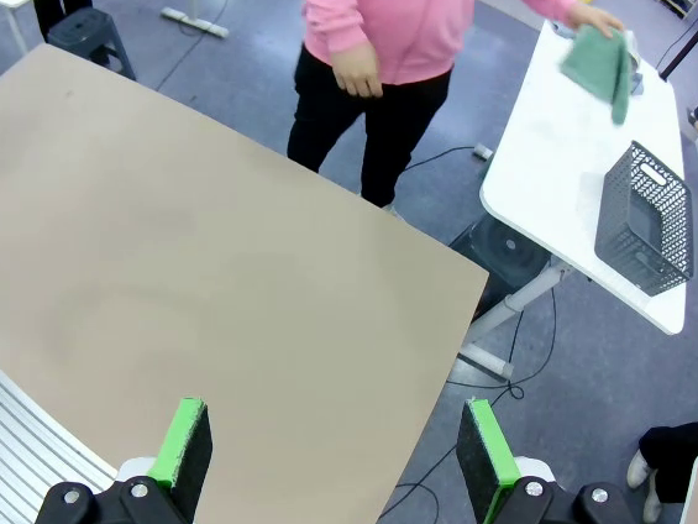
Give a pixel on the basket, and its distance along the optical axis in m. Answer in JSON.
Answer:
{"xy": [646, 216], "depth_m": 0.981}

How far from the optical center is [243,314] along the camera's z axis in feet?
2.187

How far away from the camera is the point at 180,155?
0.769 metres

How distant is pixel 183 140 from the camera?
785 mm

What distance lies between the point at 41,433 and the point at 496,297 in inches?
52.40

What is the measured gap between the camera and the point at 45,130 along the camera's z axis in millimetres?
743

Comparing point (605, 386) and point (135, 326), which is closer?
point (135, 326)

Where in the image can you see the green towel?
[599,68]

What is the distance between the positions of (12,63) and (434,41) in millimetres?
2518

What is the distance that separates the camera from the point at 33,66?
814mm

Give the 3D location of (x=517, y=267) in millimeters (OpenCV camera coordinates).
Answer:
(536, 15, 1360)

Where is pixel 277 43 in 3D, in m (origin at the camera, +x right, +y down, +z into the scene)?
(-0.386, -1.200, 2.240)

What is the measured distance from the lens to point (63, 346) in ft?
1.921

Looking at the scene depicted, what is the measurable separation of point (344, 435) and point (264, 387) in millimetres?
135

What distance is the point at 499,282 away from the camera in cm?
136.7

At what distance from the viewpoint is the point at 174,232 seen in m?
0.701

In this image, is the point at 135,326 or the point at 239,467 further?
the point at 135,326

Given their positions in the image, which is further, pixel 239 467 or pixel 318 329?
pixel 318 329

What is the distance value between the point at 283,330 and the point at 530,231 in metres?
0.529
